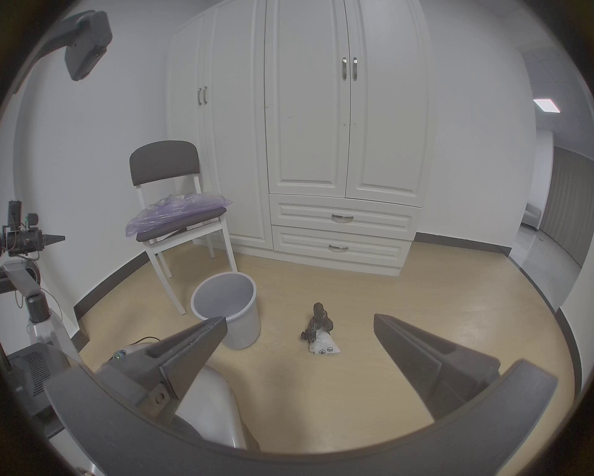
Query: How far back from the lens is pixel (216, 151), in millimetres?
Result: Pixel (216, 151) sits about 802 mm away.
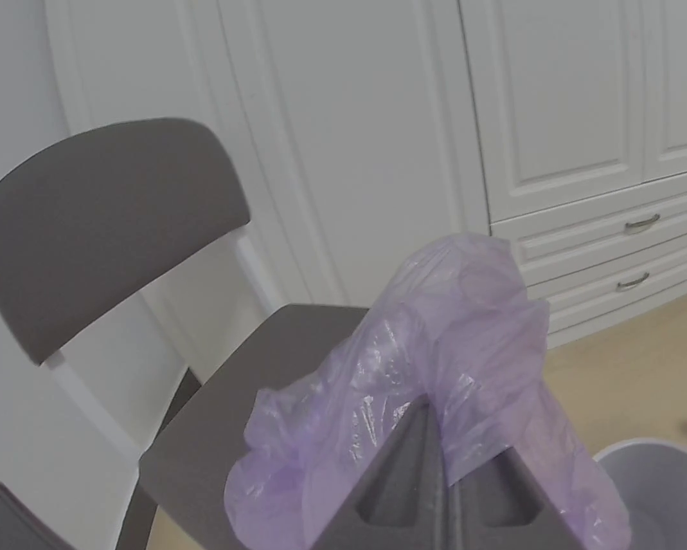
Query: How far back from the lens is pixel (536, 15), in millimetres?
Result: Pixel (536, 15) sits about 401 mm away.
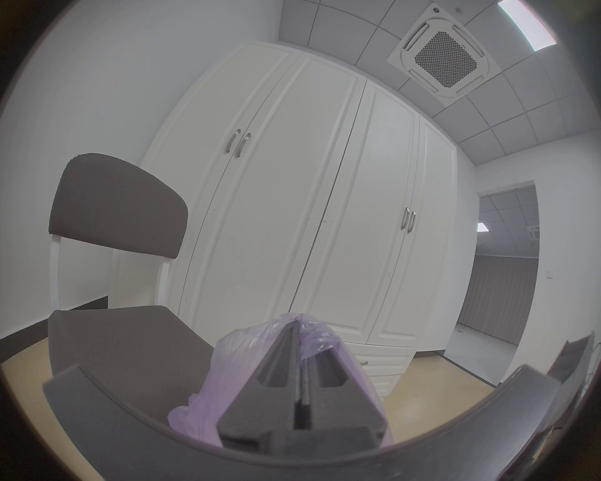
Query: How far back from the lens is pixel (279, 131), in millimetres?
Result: Pixel (279, 131) sits about 564 mm away.
